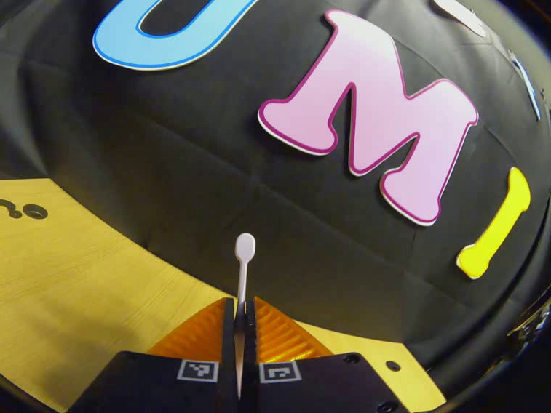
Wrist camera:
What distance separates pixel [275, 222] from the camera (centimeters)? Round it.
35 cm
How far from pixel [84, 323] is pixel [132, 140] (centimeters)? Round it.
31 cm
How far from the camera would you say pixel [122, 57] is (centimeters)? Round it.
25 cm
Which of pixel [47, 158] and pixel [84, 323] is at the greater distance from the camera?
Pixel [47, 158]
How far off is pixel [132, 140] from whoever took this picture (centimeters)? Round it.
31 cm
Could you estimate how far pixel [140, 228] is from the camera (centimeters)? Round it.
37 cm
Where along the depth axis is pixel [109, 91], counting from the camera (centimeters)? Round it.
27 cm
